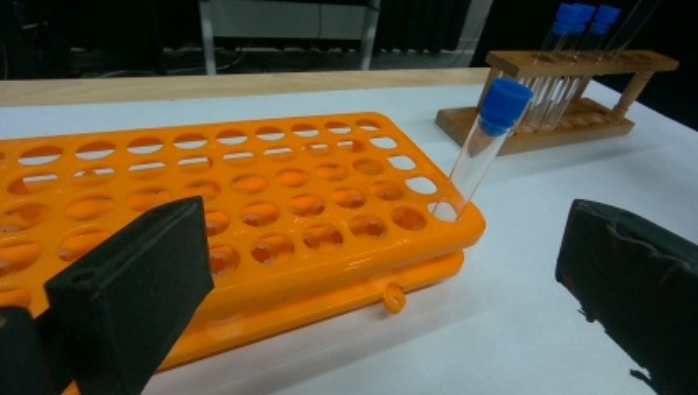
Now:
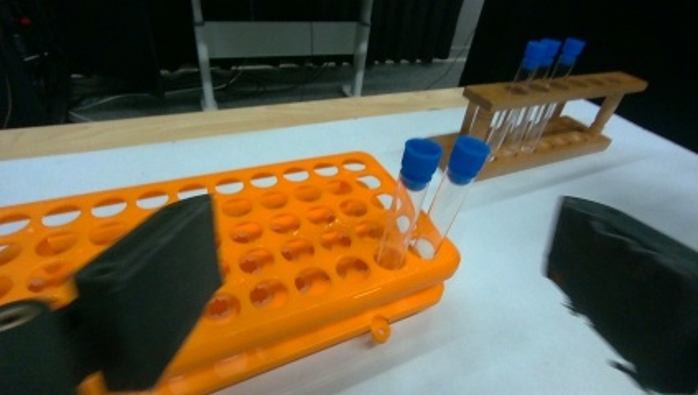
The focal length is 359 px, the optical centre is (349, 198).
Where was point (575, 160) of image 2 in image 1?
[596, 142]
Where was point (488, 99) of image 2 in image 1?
[514, 63]
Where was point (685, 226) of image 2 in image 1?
out of view
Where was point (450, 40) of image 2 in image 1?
[459, 31]
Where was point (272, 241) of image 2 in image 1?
[278, 194]
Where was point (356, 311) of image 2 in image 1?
[369, 275]
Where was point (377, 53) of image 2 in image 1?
[384, 41]
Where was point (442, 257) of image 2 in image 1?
[465, 222]
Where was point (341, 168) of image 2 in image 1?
[354, 127]
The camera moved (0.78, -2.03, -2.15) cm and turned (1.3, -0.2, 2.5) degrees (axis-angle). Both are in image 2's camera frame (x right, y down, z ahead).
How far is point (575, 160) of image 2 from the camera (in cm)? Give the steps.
In image 1: (596, 142)
Lens distortion: small
Corrected for the turn = (596, 142) rotated by (-1.3, 0.2, -2.5) degrees = (594, 139)
Shift in y = 139 - 160 = -21 px
Pixels from centre = 139 - 198 = -59 px
Depth = (focal length · move down - pixels from centre · move ahead) / shift = (359 · (-2.03) - (-59) · (-2.15)) / (-21) = (-728.77 - 126.85) / (-21) = -855.62 / (-21) = 40.7 cm
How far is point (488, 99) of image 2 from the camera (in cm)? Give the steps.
In image 1: (514, 63)
Lens distortion: small
Corrected for the turn = (514, 63) rotated by (-1.3, 0.2, -2.5) degrees = (508, 65)
Shift in y = 65 - 99 = -34 px
Pixels from centre = 65 - 198 = -133 px
Depth = (focal length · move down - pixels from centre · move ahead) / shift = (359 · (-2.03) - (-133) · (-2.15)) / (-34) = (-728.77 - 285.95) / (-34) = -1014.72 / (-34) = 29.8 cm
